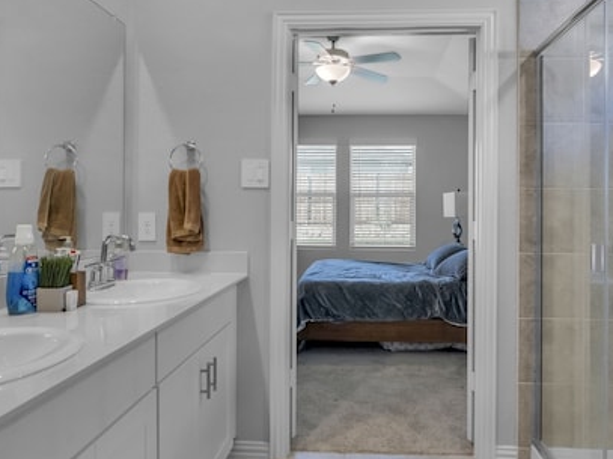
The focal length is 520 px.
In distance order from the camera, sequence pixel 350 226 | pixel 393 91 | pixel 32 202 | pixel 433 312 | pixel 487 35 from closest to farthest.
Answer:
pixel 32 202 < pixel 487 35 < pixel 433 312 < pixel 393 91 < pixel 350 226

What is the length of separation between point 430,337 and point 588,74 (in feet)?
8.71

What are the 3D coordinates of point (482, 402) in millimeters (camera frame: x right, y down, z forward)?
(790, 776, 2271)

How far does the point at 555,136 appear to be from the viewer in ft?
6.83

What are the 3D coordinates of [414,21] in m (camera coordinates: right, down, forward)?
(0.48, -0.92, 2.28)

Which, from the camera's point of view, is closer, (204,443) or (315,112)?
(204,443)

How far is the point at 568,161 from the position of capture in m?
1.98

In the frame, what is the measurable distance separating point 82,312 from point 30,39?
950mm

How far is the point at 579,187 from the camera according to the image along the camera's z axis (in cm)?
191

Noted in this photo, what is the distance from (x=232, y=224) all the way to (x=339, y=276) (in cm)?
229

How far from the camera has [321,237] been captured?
6773 mm

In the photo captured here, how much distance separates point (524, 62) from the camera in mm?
2229

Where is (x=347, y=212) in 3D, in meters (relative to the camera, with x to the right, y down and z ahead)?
(0.53, -0.21, 6.71)

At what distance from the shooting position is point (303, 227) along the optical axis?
6799 mm

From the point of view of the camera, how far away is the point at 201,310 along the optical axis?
1.84 meters

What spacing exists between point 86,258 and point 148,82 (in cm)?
84

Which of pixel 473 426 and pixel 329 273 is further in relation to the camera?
pixel 329 273

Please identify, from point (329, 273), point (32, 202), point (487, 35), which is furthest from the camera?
point (329, 273)

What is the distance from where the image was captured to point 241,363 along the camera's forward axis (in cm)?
242

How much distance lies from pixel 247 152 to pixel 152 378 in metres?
1.22

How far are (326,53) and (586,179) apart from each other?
2277mm

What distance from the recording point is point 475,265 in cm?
230

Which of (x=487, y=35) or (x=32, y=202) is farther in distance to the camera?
(x=487, y=35)
